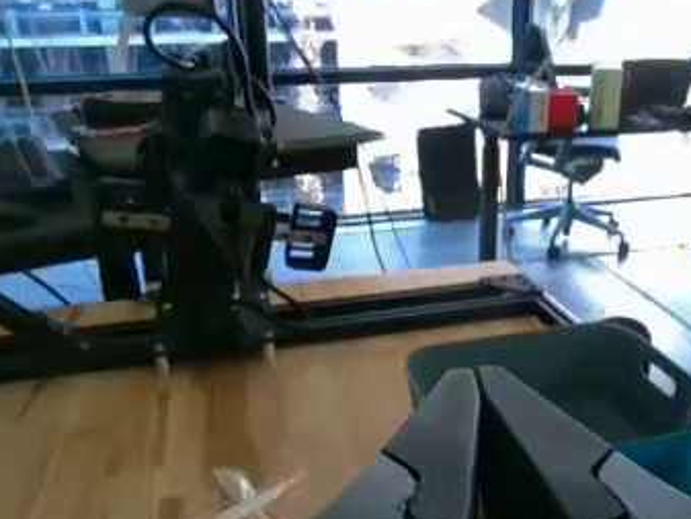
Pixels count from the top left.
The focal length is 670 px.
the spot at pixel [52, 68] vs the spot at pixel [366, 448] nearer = The spot at pixel [366, 448]
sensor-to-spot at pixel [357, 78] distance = 3.5 m
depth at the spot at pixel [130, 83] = 3.5 m
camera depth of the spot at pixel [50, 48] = 3.4 m
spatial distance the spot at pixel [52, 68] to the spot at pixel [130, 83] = 0.4 m
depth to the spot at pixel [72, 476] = 0.5 m
